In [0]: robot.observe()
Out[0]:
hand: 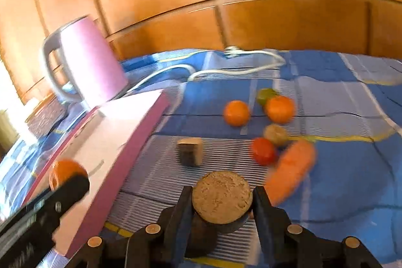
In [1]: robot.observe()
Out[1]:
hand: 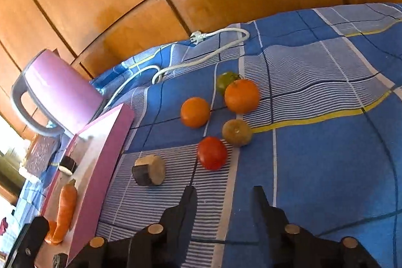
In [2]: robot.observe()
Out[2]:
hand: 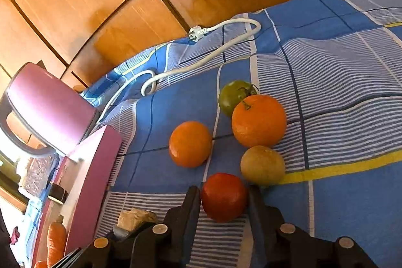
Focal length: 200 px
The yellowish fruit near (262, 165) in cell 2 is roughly 2.8 cm across.
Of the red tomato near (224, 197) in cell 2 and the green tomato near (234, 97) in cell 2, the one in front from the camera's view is the red tomato.
